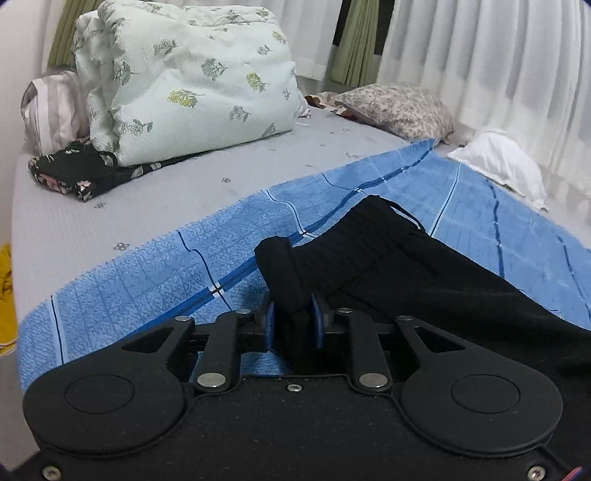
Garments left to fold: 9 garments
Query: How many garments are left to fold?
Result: There are 9 garments left to fold.
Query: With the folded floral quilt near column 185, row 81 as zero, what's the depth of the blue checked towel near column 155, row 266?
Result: approximately -0.173 m
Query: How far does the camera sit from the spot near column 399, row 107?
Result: approximately 0.906 m
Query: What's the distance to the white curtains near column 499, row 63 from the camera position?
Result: approximately 0.986 m
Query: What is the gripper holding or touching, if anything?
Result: A black piece of fabric
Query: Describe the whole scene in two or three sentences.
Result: A black gripper is at a bed with a pale sheet, where black fabric lies over a blue cloth with dark and white lines. A folded white quilt with a leafy print sits toward the back, along with a floral-patterned item and something plain white. White and green curtains hang behind the bed.
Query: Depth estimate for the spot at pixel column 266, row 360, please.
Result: approximately 0.128 m
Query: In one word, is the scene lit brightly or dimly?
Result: Brightly
